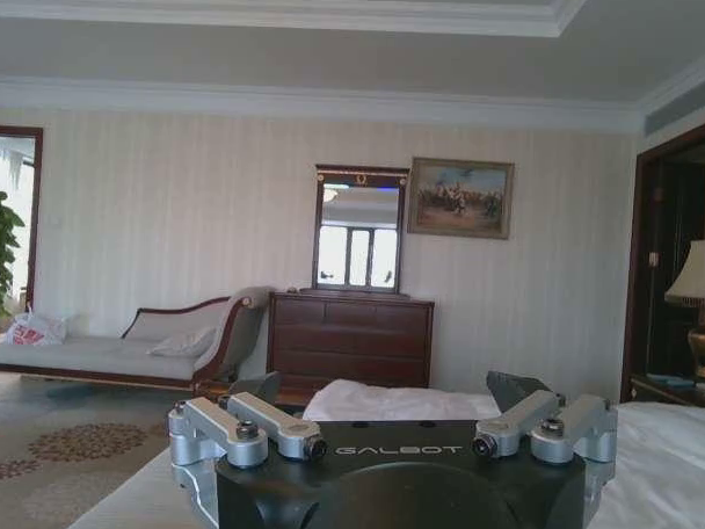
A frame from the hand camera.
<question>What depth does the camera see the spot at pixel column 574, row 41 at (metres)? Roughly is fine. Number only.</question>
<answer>2.7</answer>
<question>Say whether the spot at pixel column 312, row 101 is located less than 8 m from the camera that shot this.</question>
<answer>yes</answer>
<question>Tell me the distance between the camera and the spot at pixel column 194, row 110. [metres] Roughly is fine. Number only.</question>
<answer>3.8</answer>
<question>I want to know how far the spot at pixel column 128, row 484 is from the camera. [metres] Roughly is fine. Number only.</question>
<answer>1.2</answer>
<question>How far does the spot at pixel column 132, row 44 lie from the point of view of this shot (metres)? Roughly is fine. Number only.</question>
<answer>3.1</answer>
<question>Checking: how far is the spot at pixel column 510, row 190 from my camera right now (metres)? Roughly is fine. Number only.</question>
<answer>3.6</answer>
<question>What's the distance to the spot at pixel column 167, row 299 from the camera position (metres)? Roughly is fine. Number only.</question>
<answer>3.7</answer>
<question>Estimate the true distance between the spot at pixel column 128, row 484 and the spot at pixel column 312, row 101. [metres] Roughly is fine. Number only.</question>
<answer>3.1</answer>
